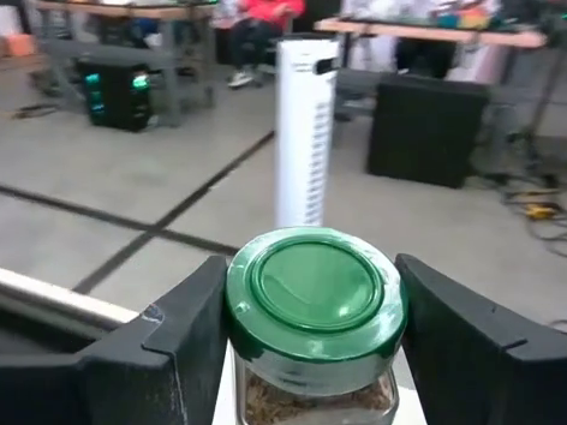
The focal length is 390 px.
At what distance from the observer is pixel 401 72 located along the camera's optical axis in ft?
8.188

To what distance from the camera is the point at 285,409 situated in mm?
93

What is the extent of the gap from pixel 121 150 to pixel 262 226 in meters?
1.350

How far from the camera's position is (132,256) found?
1695mm

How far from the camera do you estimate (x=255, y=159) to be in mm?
2635

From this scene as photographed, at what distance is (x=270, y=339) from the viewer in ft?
0.264

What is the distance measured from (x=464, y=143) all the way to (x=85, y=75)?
267.3 centimetres

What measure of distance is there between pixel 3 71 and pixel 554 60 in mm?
5366

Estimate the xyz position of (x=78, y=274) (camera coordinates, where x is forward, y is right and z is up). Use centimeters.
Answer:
(158.7, -83.6, -25.3)

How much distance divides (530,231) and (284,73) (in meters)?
1.597

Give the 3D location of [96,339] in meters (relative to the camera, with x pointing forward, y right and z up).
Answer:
(0.266, -0.128, -0.087)

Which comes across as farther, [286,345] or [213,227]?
[213,227]

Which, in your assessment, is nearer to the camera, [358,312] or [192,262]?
[358,312]

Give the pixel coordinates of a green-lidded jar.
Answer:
(315, 319)

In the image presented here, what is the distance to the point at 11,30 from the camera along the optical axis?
4509 millimetres

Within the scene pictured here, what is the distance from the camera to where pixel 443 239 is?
6.196 feet

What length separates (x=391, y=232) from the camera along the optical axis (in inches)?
75.85

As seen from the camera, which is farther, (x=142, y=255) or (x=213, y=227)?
(x=213, y=227)
